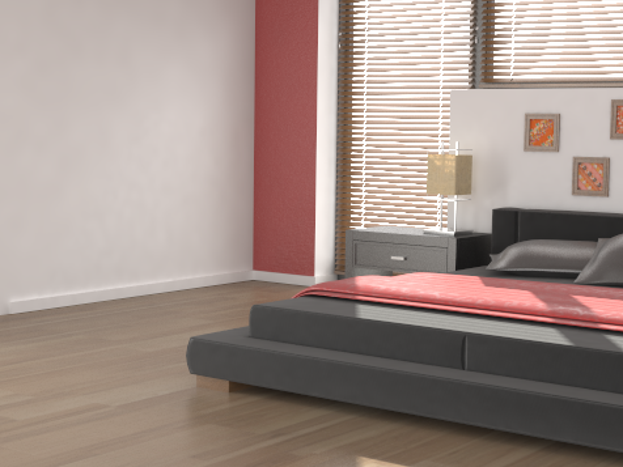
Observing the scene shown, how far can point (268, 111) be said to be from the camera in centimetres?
731

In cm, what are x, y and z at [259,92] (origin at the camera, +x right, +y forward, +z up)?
(-32, 735, 89)

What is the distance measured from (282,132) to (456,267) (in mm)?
1811

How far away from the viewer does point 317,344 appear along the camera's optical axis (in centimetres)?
414

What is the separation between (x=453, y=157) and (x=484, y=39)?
913 millimetres

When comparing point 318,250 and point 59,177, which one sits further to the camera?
point 318,250

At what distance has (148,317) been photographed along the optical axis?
593 centimetres

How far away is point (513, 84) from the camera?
253 inches

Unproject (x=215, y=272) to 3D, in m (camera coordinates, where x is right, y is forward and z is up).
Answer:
(-0.59, 7.19, -0.24)

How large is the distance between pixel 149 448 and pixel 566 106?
332 cm

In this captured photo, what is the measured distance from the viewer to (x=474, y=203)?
6.33 meters

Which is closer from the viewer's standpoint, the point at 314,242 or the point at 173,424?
the point at 173,424

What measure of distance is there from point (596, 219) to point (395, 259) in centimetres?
108

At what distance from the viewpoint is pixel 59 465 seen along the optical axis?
331 centimetres

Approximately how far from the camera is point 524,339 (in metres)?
3.64

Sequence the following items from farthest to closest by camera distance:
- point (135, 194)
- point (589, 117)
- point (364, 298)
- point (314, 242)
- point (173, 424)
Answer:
point (314, 242), point (135, 194), point (589, 117), point (364, 298), point (173, 424)

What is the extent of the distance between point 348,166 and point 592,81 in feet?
5.48

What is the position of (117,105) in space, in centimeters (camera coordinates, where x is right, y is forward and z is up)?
(-107, 647, 71)

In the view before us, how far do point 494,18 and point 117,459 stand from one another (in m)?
3.97

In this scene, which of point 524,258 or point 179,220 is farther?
point 179,220

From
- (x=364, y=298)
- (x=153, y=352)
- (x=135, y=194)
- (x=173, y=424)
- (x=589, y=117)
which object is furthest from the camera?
(x=135, y=194)

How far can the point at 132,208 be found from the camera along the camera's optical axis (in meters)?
6.61

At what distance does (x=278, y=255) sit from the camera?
289 inches
